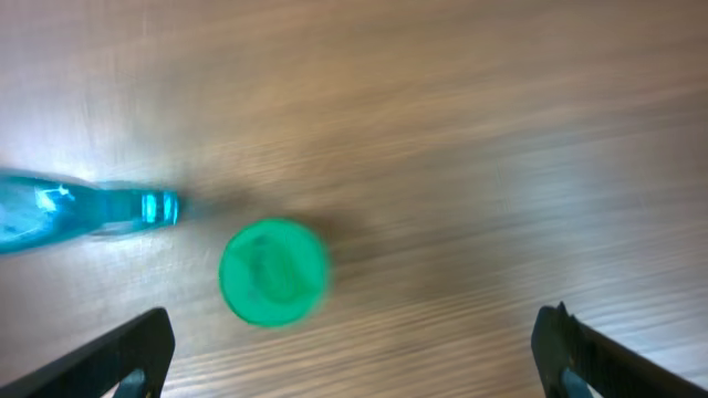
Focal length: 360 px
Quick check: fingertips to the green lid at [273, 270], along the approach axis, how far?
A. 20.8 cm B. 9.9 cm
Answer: B.
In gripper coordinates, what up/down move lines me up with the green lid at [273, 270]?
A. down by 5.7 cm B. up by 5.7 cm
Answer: A.
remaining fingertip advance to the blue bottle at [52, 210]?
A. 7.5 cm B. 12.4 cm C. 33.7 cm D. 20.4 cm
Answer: A.
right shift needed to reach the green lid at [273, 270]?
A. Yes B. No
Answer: B.
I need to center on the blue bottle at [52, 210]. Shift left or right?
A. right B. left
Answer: B.
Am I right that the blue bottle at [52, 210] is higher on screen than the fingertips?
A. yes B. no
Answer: A.
